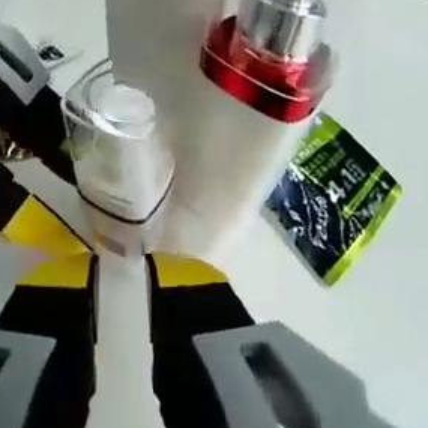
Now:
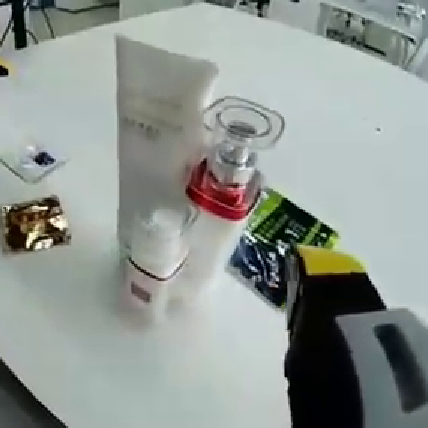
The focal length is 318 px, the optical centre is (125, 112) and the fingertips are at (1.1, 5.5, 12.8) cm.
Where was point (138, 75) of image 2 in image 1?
out of view
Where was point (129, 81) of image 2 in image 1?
out of view
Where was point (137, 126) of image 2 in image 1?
out of view
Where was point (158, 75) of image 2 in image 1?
out of view
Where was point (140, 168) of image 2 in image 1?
[129, 29]
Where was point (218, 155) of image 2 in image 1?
out of view
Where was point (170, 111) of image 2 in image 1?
out of view
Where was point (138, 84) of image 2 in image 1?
out of view
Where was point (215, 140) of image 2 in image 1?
out of view
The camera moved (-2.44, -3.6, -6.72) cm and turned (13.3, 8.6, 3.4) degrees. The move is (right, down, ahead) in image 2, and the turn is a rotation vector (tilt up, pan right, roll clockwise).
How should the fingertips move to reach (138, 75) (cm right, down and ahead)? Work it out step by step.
Match in image 1: out of view, so can't triangulate
Estimated depth ≈ 16.6 cm
Right of the camera = (x - centre x) · depth / focal length = (138 - 125) · 16.6 / 318 = 0.7 cm
Down from the camera = (y - centre y) · depth / focal length = (75 - 112) · 16.6 / 318 = -1.9 cm
From the fingertips = (right, down, depth) - fingertips = (0.7, -1.9, 16.6) - (1.1, 5.5, 12.8) = (-0.4, -7.4, 3.8) cm
Would the fingertips close on that exact spot? no
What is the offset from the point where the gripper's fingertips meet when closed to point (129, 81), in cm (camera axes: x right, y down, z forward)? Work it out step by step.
Match in image 1: out of view, so can't triangulate
Estimated depth ≈ 17.1 cm
Right of the camera = (x - centre x) · depth / focal length = (129 - 125) · 17.1 / 318 = 0.2 cm
Down from the camera = (y - centre y) · depth / focal length = (81 - 112) · 17.1 / 318 = -1.7 cm
From the fingertips = (right, down, depth) - fingertips = (0.2, -1.7, 17.1) - (1.1, 5.5, 12.8) = (-0.9, -7.2, 4.3) cm
Would the fingertips close on that exact spot? no
